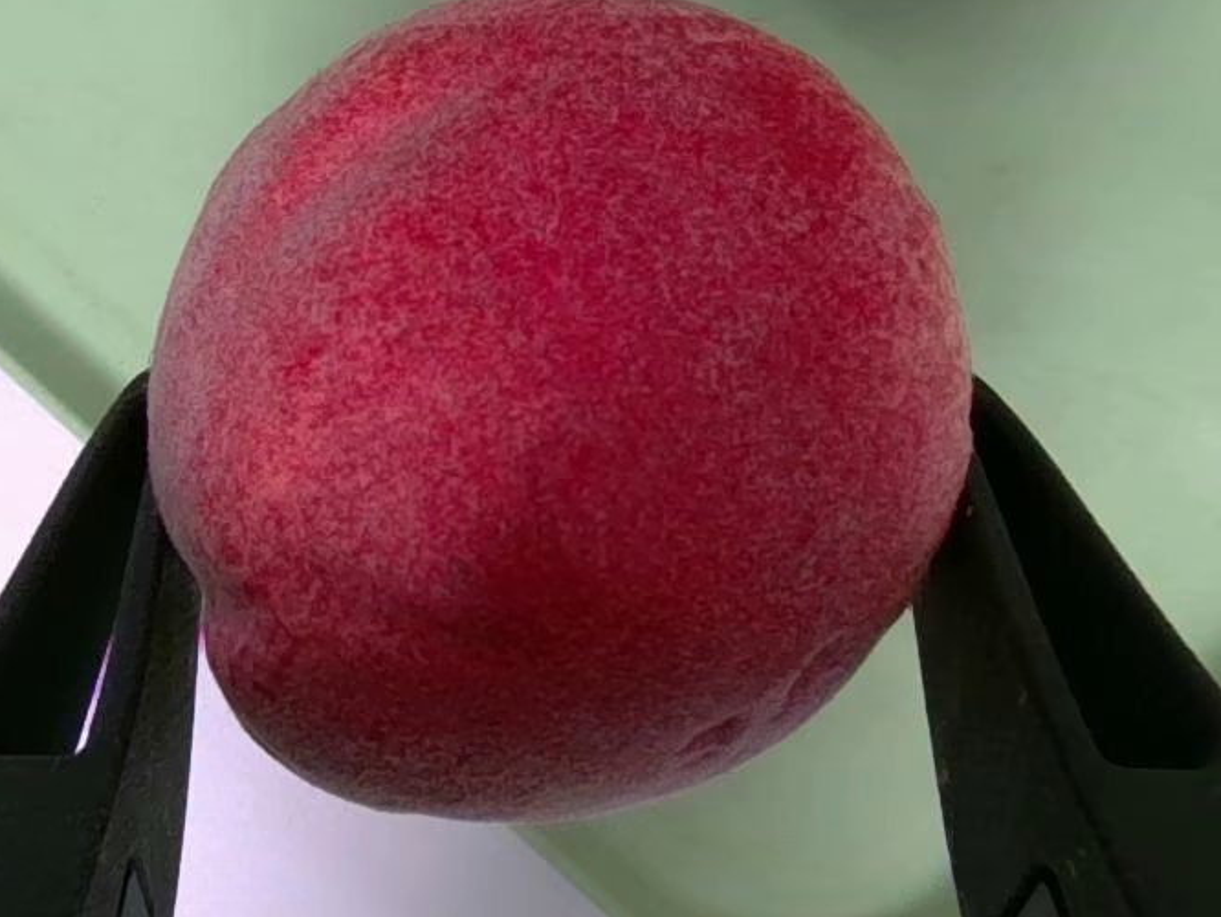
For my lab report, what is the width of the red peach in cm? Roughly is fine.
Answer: 6 cm.
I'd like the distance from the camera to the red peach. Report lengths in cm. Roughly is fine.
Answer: 8 cm.
